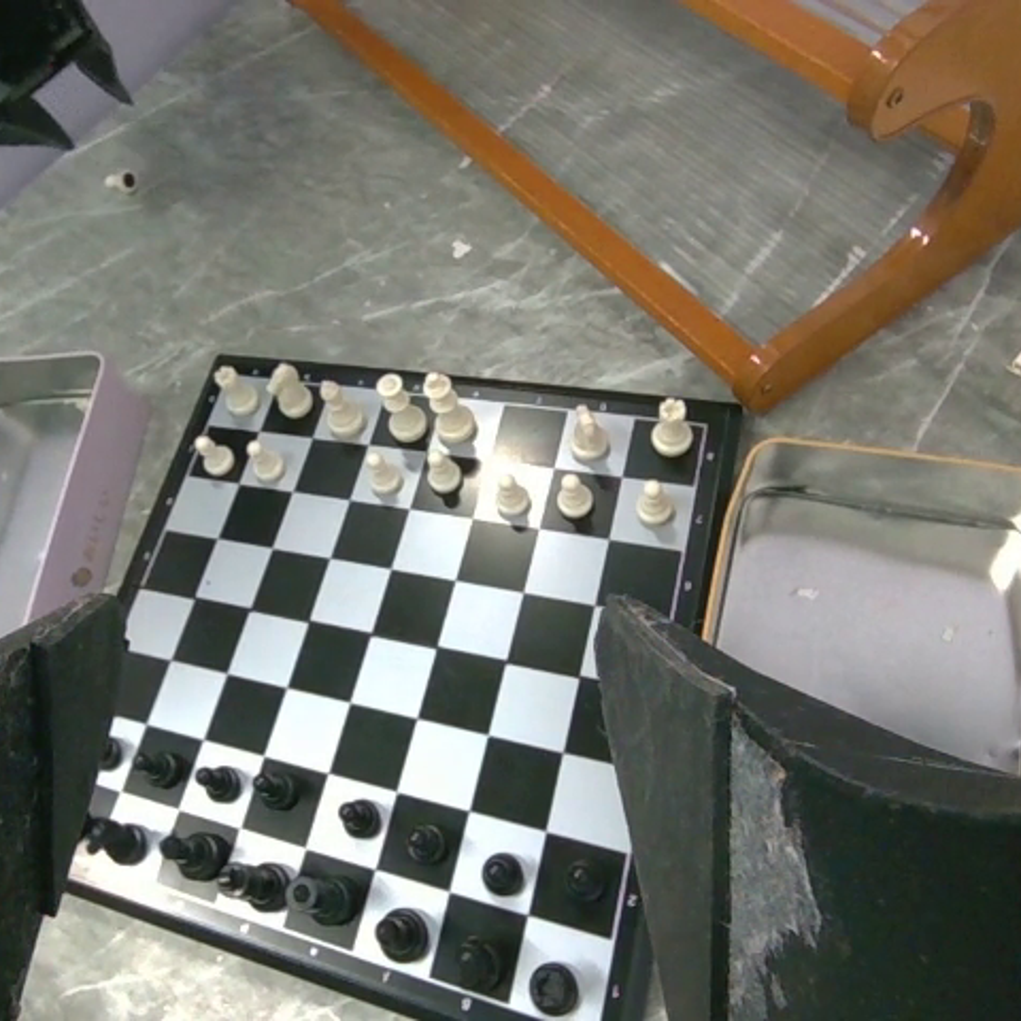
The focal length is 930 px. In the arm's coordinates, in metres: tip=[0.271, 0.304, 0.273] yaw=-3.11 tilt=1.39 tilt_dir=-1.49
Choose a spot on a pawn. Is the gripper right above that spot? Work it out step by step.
Pawn: pixel (656, 509)
Where the gripper would land: (543, 857)
Offset right in the picture ≈ 0.061 m
Offset up in the picture ≈ 0.140 m
Picture right, in the arm's axes = (cos(yaw), sin(yaw)) = (cos(-3.11), sin(-3.11)) = (-1.000, -0.032)
Picture up, in the arm's axes = (-sin(yaw), cos(yaw)) = (0.032, -1.000)
Move = offset right · picture right + offset up · picture up = 0.061 · (-1.000, -0.032) + 0.140 · (0.032, -1.000) = (-0.057, -0.142) m
Goal = tip + move = (0.271, 0.304) + (-0.057, -0.142) = (0.214, 0.162) m
Distance to move = √((-0.057)² + (-0.142)²) = 0.153 m
Lined up (within 0.02 m)? 0.153 ≥ 0.02, so no
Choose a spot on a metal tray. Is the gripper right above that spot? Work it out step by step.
Metal tray: pixel (892, 596)
Where the gripper would land: (543, 857)
Offset right in the picture ≈ 0.150 m
Offset up in the picture ≈ 0.096 m
Picture right, in the arm's axes = (cos(yaw), sin(yaw)) = (cos(-3.11), sin(-3.11)) = (-1.000, -0.032)
Picture up, in the arm's axes = (-sin(yaw), cos(yaw)) = (0.032, -1.000)
Move = offset right · picture right + offset up · picture up = 0.150 · (-1.000, -0.032) + 0.096 · (0.032, -1.000) = (-0.147, -0.101) m
Goal = tip + move = (0.271, 0.304) + (-0.147, -0.101) = (0.124, 0.203) m
Distance to move = √((-0.147)² + (-0.101)²) = 0.178 m
Lined up (within 0.02 m)? 0.178 ≥ 0.02, so no
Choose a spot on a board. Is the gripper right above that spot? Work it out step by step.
Board: pixel (360, 626)
Where the gripper would land: (543, 857)
Offset right in the picture ≈ -0.075 m
Offset up in the picture ≈ 0.102 m
Picture right, in the arm's axes = (cos(yaw), sin(yaw)) = (cos(-3.11), sin(-3.11)) = (-1.000, -0.032)
Picture up, in the arm's axes = (-sin(yaw), cos(yaw)) = (0.032, -1.000)
Move = offset right · picture right + offset up · picture up = -0.075 · (-1.000, -0.032) + 0.102 · (0.032, -1.000) = (0.078, -0.100) m
Goal = tip + move = (0.271, 0.304) + (0.078, -0.100) = (0.349, 0.204) m
Distance to move = √(0.078² + (-0.100)²) = 0.127 m
Lined up (within 0.02 m)? 0.127 ≥ 0.02, so no
